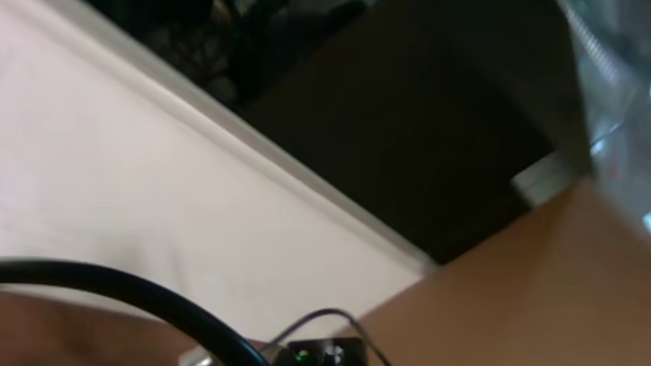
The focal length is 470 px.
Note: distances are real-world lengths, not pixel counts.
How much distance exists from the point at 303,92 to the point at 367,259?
0.413 meters

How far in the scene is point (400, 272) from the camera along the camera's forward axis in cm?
104.3

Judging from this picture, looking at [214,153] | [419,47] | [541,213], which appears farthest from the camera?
[541,213]

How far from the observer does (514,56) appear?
2.531 ft

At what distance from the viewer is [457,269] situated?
1.068 m

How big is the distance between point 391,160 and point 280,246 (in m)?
0.248

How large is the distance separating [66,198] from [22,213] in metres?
0.053

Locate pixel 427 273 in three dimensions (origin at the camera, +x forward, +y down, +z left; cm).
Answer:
(109.9, 21.7, -24.2)

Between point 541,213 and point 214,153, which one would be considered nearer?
point 214,153

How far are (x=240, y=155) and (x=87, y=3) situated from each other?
24.0cm

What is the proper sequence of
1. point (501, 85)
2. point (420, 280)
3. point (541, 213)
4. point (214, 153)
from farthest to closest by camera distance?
point (420, 280) → point (541, 213) → point (501, 85) → point (214, 153)

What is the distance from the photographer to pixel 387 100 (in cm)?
73.3

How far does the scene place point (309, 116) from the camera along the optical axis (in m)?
0.692

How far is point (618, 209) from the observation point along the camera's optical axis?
93.8cm

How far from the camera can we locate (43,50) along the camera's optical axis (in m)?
0.418

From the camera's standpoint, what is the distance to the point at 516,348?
0.932 m

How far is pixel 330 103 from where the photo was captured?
0.694 meters

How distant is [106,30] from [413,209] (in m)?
0.676

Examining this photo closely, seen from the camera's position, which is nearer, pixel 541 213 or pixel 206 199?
pixel 206 199

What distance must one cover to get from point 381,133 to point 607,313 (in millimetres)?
562

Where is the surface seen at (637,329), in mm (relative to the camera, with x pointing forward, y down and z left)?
(837, 268, -572)

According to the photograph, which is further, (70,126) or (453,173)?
(453,173)

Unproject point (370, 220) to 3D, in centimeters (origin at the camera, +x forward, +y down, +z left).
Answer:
(89.5, 7.4, -8.6)
